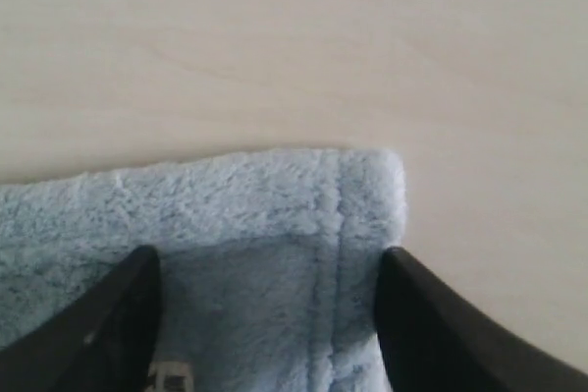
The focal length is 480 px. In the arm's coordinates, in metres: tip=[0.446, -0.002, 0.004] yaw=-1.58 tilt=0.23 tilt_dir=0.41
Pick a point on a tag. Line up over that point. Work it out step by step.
Tag: pixel (168, 391)
Going straight down, the gripper lands at: (270, 283)
Offset right in the image ~ -0.024 m
Offset up in the image ~ -0.027 m
Image right, in the arm's axes = (cos(yaw), sin(yaw)) = (cos(-1.58), sin(-1.58)) = (-0.009, -1.000)
Image up, in the arm's axes = (-sin(yaw), cos(yaw)) = (1.000, -0.009)
Move = offset right * image right + offset up * image up = -0.024 * (-0.009, -1.000) + (-0.027) * (1.000, -0.009) = (-0.027, 0.024) m
New position = tip + move = (0.446, -0.002) + (-0.027, 0.024) = (0.419, 0.022) m
Length of the move = sqrt((-0.027)**2 + 0.024**2) = 0.036 m
Lined up before moving (within 0.02 m)? 0.036 >= 0.02, so no
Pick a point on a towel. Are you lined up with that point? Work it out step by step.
Towel: pixel (270, 239)
Going straight down, the gripper lands at: (270, 283)
Offset right in the image ~ 0.000 m
Offset up in the image ~ 0.011 m
Image right, in the arm's axes = (cos(yaw), sin(yaw)) = (cos(-1.58), sin(-1.58)) = (-0.009, -1.000)
Image up, in the arm's axes = (-sin(yaw), cos(yaw)) = (1.000, -0.009)
Move = offset right * image right + offset up * image up = 0.000 * (-0.009, -1.000) + 0.011 * (1.000, -0.009) = (0.011, 0.000) m
New position = tip + move = (0.446, -0.002) + (0.011, 0.000) = (0.457, -0.002) m
Length of the move = sqrt(0.011**2 + 0.000**2) = 0.011 m
Lined up (within 0.02 m)? 0.011 < 0.02, so yes
